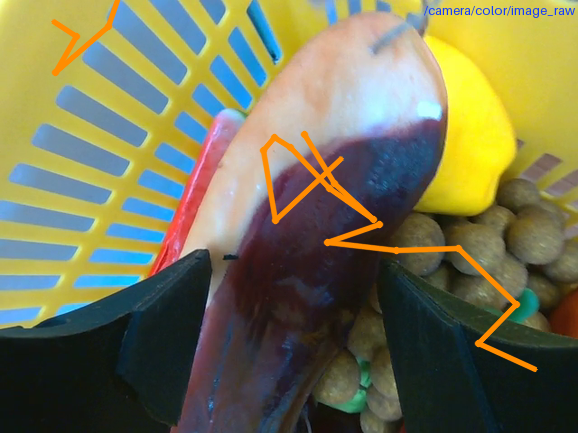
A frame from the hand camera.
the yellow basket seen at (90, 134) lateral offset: Left by 78mm.
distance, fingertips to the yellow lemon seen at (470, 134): 92mm.
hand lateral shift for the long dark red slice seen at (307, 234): Right by 6mm.
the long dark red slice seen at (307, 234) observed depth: 128mm.
